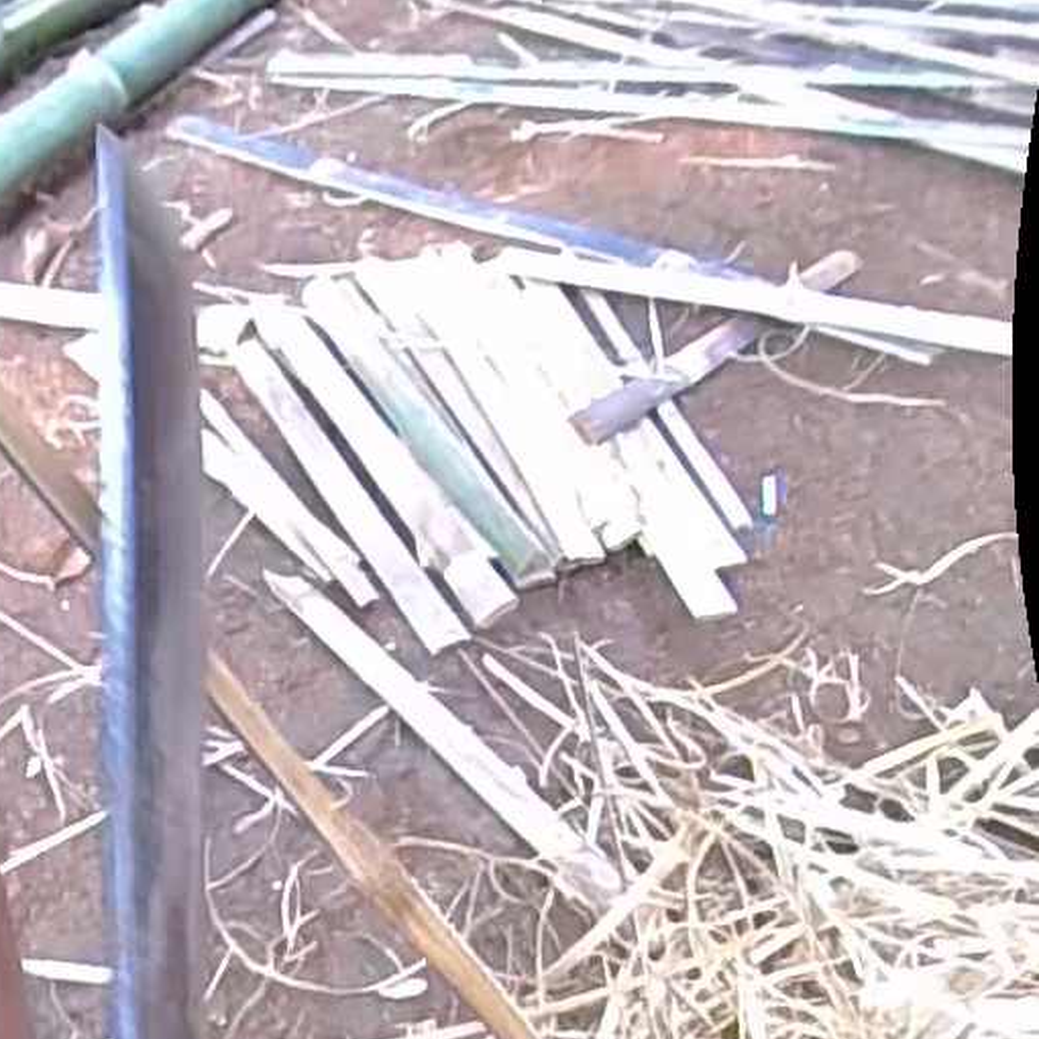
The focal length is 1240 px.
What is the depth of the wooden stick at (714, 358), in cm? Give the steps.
Edges: (581, 436), (853, 255)
Actual size ~ 27.6 cm
Size in pixels = sqrt((853 - 581)**2 + (436 - 255)**2) = 327 px
Depth = focal length * actual size / size in pixels = 1240 * 27.6 / 327 = 104.7 cm
